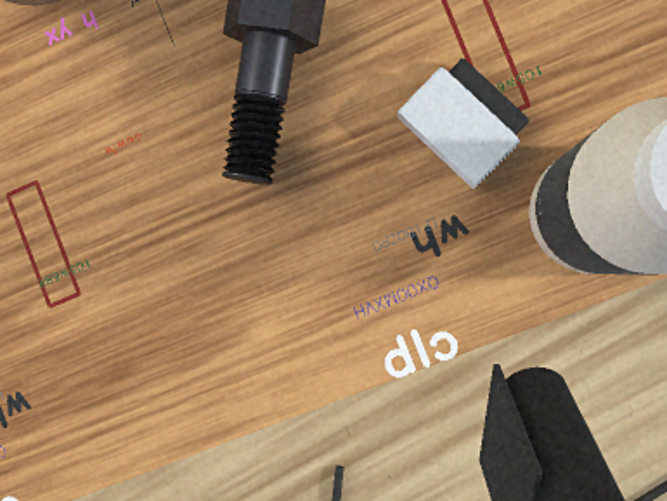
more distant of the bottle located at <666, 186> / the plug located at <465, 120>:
the plug
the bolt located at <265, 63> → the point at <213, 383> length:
0.123m
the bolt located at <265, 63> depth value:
0.283m
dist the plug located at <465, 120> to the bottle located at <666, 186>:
0.118m
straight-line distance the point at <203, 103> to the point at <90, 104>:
0.046m
